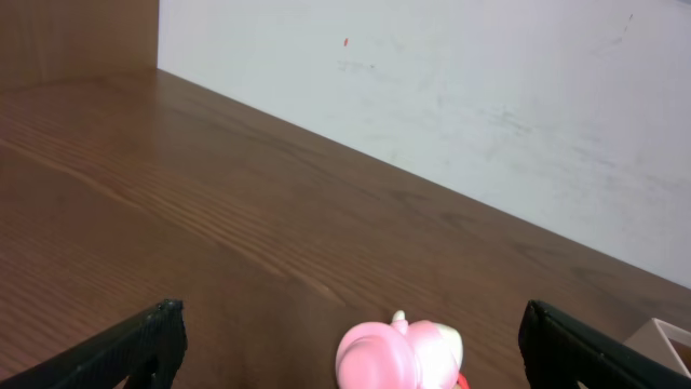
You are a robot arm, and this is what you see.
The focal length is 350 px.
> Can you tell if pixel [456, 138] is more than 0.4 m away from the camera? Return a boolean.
true
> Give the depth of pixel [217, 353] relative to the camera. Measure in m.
approximately 0.257 m
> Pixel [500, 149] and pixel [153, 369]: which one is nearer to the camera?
pixel [153, 369]
